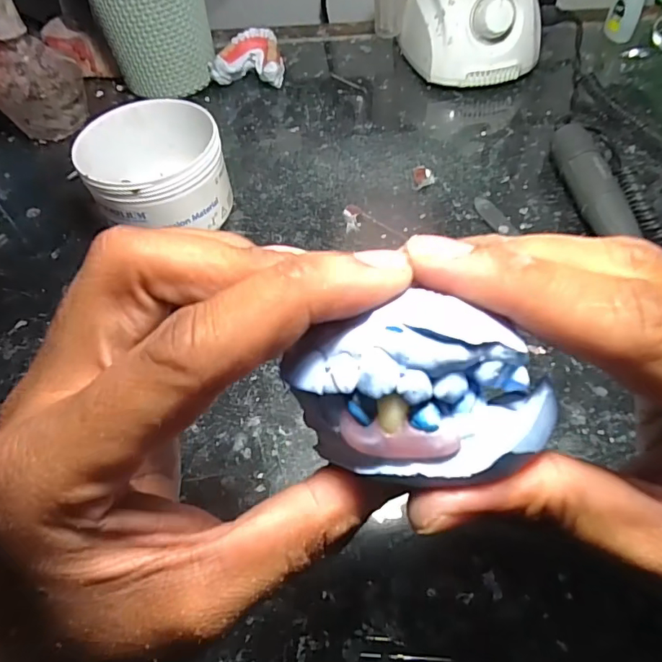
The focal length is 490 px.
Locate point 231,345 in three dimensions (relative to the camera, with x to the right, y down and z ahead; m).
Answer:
(-0.019, 0.003, 0.093)

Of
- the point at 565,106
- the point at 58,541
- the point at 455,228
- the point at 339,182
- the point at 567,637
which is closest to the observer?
the point at 58,541

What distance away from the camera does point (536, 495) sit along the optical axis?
107mm

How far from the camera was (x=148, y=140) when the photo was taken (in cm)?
35.5

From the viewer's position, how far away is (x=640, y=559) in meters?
0.114

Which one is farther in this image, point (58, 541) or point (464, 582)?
point (464, 582)

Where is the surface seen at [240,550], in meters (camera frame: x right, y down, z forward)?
(-0.021, 0.050, 0.113)

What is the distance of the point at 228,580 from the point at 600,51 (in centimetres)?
56.5

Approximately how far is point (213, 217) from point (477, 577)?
0.264 m

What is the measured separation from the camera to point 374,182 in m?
0.375

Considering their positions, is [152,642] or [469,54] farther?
[469,54]

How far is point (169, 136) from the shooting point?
0.364m

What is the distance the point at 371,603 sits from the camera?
21.1 cm

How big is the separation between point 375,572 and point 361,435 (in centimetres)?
14.1

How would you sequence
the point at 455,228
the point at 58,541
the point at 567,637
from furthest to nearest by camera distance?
1. the point at 455,228
2. the point at 567,637
3. the point at 58,541

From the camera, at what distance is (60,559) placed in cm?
10.1

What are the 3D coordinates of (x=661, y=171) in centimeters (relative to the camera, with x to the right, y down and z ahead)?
(24.2, -11.6, 36.0)

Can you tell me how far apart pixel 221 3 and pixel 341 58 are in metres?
0.155

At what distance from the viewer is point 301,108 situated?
43.8 centimetres

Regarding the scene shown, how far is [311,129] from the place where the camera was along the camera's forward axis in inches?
16.49

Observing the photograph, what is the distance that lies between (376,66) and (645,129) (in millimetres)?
240

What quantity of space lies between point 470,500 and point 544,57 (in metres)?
0.489

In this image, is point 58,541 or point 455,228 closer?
point 58,541
